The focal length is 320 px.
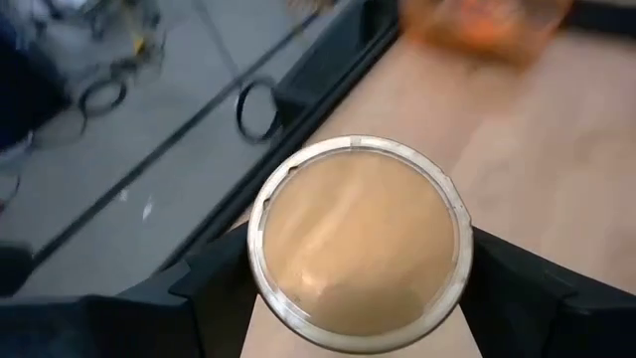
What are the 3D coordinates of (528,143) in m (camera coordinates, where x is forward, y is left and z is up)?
(0.342, -0.223, 0.041)

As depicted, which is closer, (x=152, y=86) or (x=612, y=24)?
(x=612, y=24)

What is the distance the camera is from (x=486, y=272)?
0.260 ft

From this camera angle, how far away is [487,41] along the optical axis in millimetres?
402

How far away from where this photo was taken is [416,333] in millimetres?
73

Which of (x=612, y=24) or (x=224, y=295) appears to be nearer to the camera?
(x=224, y=295)

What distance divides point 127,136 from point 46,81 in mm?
580

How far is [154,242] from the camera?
127.7 cm

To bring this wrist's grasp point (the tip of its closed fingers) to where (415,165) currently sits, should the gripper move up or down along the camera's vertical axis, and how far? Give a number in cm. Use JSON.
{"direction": "up", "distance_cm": 2.4}

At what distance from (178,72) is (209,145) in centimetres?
69.3

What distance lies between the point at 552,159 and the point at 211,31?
7.536 feet

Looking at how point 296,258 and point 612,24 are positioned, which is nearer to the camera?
point 296,258

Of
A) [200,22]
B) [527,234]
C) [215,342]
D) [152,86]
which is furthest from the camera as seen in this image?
[200,22]

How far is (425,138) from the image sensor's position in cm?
36.2

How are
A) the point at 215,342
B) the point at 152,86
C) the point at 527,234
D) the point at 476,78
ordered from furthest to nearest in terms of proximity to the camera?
the point at 152,86 → the point at 476,78 → the point at 527,234 → the point at 215,342

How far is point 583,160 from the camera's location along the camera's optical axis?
32.3 cm

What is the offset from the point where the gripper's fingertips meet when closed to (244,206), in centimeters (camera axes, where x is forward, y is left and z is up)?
(22.0, 8.7, -0.6)

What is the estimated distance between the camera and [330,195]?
90 mm

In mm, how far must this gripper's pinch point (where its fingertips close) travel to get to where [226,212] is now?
230

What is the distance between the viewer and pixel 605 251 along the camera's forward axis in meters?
0.271

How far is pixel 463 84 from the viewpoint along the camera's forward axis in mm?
405

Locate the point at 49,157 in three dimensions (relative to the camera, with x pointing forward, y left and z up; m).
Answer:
(1.627, 1.385, 0.124)

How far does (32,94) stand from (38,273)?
39.91 inches

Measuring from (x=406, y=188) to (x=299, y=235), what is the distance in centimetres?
3.2

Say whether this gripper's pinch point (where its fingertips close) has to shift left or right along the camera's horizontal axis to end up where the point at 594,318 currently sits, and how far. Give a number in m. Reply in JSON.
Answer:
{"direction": "right", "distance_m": 0.035}

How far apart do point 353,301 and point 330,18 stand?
2.277 m

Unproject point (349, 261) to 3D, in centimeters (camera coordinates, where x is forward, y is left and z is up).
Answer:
(8.3, -0.7, -2.0)
